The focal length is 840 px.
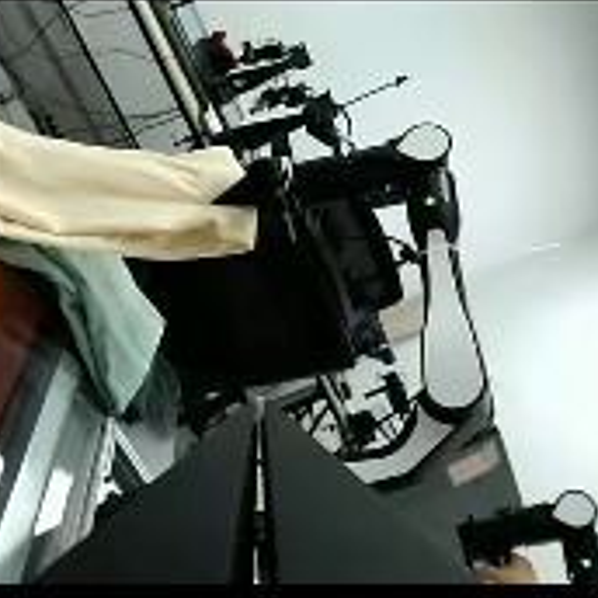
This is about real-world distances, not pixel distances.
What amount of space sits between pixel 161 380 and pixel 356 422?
2.32m

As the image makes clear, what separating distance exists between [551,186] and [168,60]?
137.57 inches

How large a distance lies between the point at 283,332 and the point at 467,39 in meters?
3.62

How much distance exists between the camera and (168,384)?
1.34m

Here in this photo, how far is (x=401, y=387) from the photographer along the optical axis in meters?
3.59

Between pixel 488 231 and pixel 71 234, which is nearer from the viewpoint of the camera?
pixel 71 234

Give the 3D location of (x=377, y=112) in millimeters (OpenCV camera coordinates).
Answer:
(470, -1122, 5069)

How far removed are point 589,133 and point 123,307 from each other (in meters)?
4.86

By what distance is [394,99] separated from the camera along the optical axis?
198.59 inches

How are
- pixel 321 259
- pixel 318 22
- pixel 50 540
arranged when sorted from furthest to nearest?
1. pixel 318 22
2. pixel 321 259
3. pixel 50 540

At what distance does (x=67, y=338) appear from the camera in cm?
98.6

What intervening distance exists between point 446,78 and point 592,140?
1073mm

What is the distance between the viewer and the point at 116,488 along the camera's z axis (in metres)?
0.91

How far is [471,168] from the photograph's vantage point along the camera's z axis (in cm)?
534.7

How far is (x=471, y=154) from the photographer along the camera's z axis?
5.30 metres

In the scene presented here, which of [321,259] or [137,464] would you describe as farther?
[321,259]

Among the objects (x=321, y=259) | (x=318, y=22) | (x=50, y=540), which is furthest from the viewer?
(x=318, y=22)

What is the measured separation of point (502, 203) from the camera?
18.075ft

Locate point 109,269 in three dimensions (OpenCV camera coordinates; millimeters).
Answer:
(-238, -37, 1039)

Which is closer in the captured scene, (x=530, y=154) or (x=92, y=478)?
(x=92, y=478)

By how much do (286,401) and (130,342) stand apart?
104.47 inches

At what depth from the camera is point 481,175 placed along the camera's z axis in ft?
17.66

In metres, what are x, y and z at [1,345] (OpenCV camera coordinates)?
(-0.298, 0.047, 0.823)
